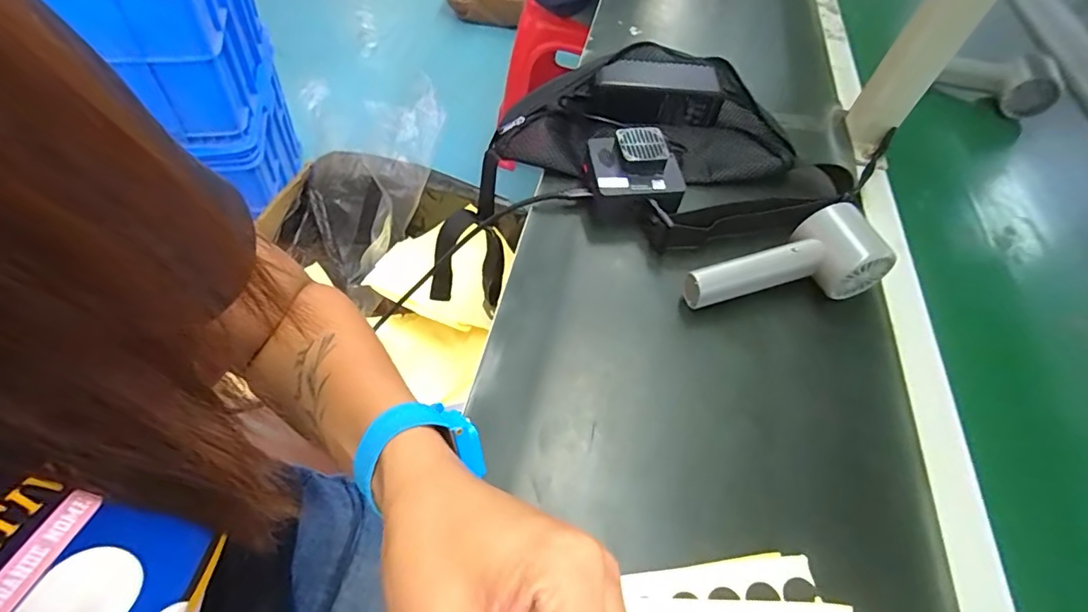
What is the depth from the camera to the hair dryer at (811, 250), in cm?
40.4
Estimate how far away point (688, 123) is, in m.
0.450
